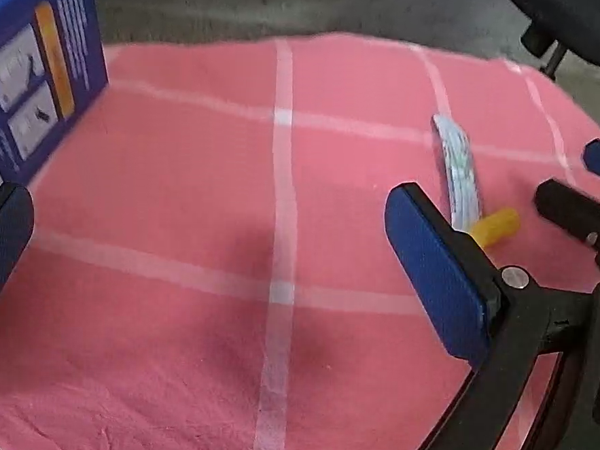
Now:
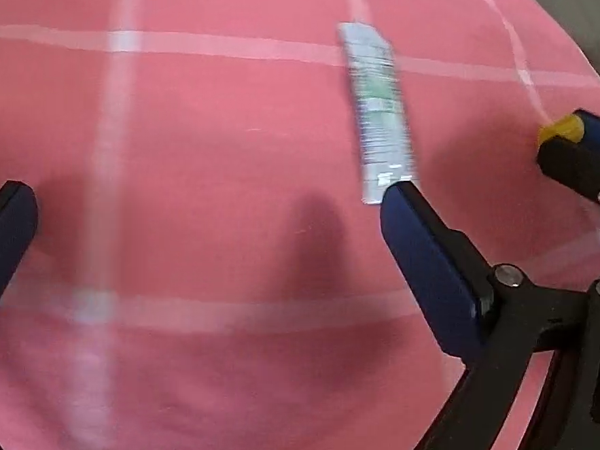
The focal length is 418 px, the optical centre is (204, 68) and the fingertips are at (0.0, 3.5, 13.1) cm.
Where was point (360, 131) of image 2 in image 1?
[448, 192]
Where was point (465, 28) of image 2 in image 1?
[519, 123]
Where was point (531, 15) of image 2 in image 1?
[570, 114]
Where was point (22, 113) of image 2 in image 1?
[209, 160]
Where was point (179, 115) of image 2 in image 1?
[325, 172]
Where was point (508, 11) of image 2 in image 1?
[552, 111]
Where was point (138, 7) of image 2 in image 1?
[289, 92]
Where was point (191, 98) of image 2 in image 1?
[333, 161]
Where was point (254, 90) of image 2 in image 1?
[376, 158]
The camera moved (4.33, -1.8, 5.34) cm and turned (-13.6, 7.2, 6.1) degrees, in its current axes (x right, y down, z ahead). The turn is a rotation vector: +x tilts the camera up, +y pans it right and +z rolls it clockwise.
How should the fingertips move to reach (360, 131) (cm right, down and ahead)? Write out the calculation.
In image 1: (448, 192)
Lens distortion: too large to triangulate
Estimated depth ≈ 14.4 cm
Right of the camera ≈ 5.7 cm
Down from the camera ≈ 2.3 cm
From the fingertips = (right, down, depth) - fingertips = (5.7, 2.3, 14.4) - (0.0, 3.5, 13.1) = (5.7, -1.2, 1.3) cm
Between the fingers? no
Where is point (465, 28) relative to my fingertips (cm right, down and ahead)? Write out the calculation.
In image 1: (519, 123)
Lens distortion: too large to triangulate
Estimated depth ≈ 18.9 cm
Right of the camera ≈ 13.8 cm
Down from the camera ≈ -2.1 cm
From the fingertips = (right, down, depth) - fingertips = (13.8, -2.1, 18.9) - (0.0, 3.5, 13.1) = (13.8, -5.6, 5.8) cm
Between the fingers? no
